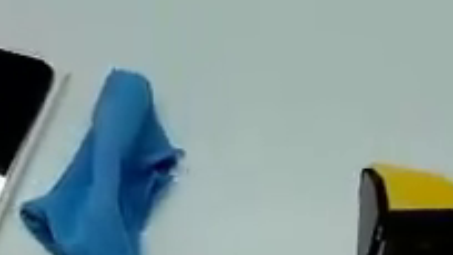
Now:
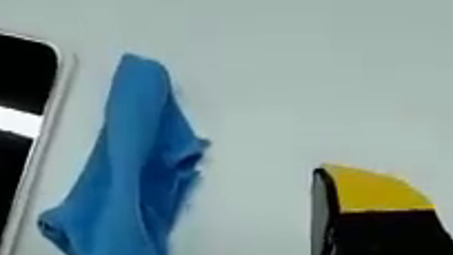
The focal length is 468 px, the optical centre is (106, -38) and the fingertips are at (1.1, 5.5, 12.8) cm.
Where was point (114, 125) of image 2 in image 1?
[100, 129]
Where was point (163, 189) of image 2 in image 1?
[138, 189]
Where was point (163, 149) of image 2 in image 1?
[141, 154]
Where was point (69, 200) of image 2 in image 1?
[54, 192]
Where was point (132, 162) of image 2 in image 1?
[114, 163]
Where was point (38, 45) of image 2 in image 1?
[35, 60]
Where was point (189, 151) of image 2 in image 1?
[163, 157]
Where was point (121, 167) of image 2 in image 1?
[103, 166]
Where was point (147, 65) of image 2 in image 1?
[134, 79]
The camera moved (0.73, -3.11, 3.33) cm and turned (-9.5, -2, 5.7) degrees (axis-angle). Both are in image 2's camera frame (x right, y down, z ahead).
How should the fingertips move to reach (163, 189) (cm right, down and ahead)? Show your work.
Same point in image 1: (138, 189)
Lens distortion: noticeable, but triangulation still works here
With the camera's turn undone = (138, 189) rotated by (9.5, 2, -5.7) degrees = (169, 96)
Disparity in y = 96 - 189 = -93 px
Pixels from centre = 96 - (-38) = 134 px
Depth = (focal length * move down - pixels from centre * move ahead) / disparity = (468 * (-3.11) - 134 * 3.33) / (-93) = (-1455.48 - 446.22) / (-93) = -1901.7 / (-93) = 20.4 cm
Right of the camera ~ 2.7 cm
Down from the camera ~ 10.8 cm
From the fingertips = (right, down, depth) - fingertips = (2.7, 10.8, 20.4) - (1.1, 5.5, 12.8) = (1.6, 5.3, 7.6) cm
Between the fingers? no
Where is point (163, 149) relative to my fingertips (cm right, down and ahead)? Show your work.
Same point in image 1: (141, 154)
Lens distortion: noticeable, but triangulation still works here
With the camera's turn undone = (141, 154) rotated by (9.5, 2, -5.7) degrees = (170, 64)
Disparity in y = 64 - 149 = -85 px
Pixels from centre = 64 - (-38) = 102 px
Depth = (focal length * move down - pixels from centre * move ahead) / disparity = (468 * (-3.11) - 102 * 3.33) / (-85) = (-1455.48 - 339.66) / (-85) = -1795.14 / (-85) = 21.1 cm
Right of the camera ~ 2.7 cm
Down from the camera ~ 9.1 cm
From the fingertips = (right, down, depth) - fingertips = (2.7, 9.1, 21.1) - (1.1, 5.5, 12.8) = (1.6, 3.6, 8.3) cm
Between the fingers? no
